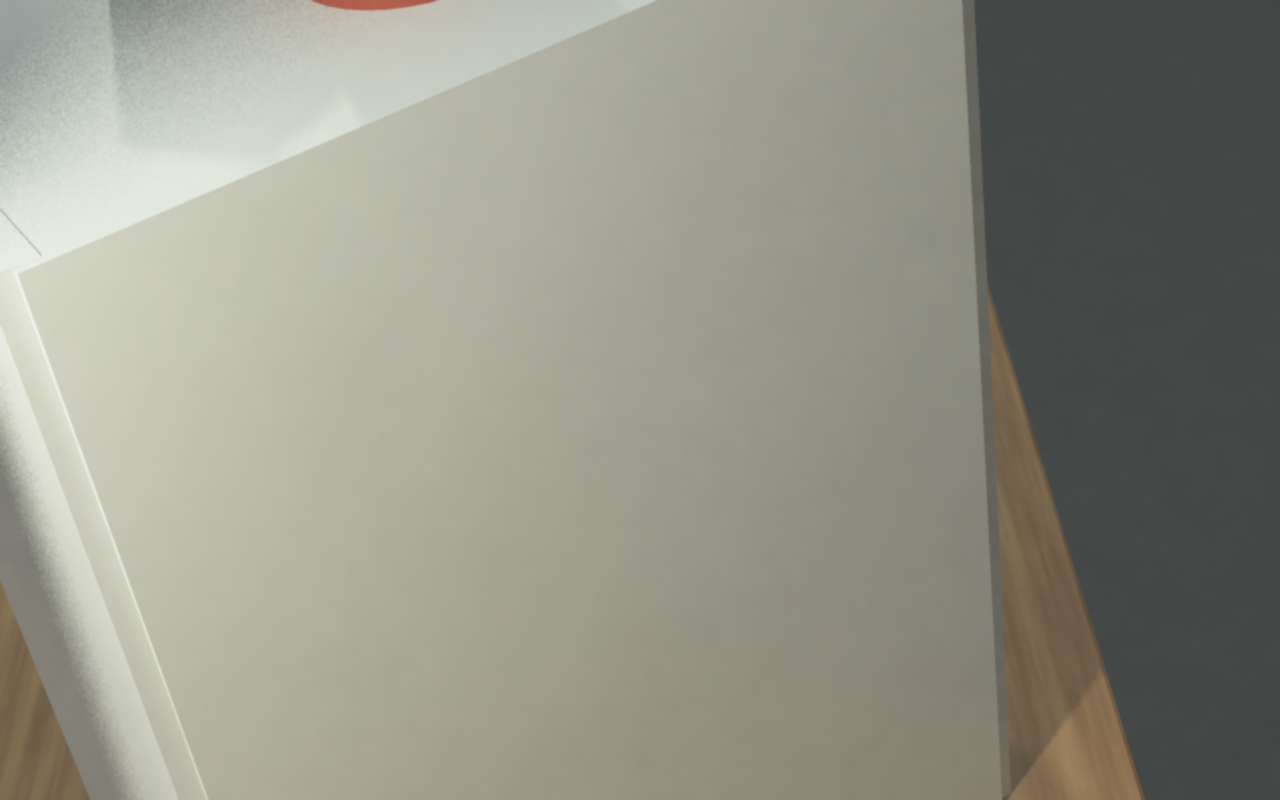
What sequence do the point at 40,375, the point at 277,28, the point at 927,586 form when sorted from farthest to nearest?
the point at 927,586 → the point at 277,28 → the point at 40,375

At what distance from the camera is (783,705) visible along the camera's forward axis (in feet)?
2.703

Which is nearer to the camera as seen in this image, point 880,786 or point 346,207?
point 346,207

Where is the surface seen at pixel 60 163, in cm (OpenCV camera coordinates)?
(-16.1, -6.6, 61.2)

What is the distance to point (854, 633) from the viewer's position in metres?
0.828

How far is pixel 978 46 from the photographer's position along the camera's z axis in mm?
2898

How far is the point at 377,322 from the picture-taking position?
2.095ft

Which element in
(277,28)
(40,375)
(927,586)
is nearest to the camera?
(40,375)

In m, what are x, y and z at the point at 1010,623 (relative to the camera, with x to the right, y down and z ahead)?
(0.173, 0.104, 1.026)

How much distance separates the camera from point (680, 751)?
0.803 metres

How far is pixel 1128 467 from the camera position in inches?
85.89

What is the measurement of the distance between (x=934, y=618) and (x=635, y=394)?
203mm

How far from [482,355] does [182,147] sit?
11.2cm

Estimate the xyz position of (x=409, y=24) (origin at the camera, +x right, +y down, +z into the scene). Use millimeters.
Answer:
(-68, -111, 651)

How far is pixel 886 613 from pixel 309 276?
1.008 ft

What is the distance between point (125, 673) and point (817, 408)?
0.250 metres

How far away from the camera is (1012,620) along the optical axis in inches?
40.46

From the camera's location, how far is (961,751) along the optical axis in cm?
90.3

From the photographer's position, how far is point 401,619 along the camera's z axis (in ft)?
2.285

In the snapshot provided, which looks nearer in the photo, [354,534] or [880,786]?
[354,534]

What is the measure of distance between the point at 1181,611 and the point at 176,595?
4.963 ft

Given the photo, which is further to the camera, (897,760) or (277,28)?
(897,760)

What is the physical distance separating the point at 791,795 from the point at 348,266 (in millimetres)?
329
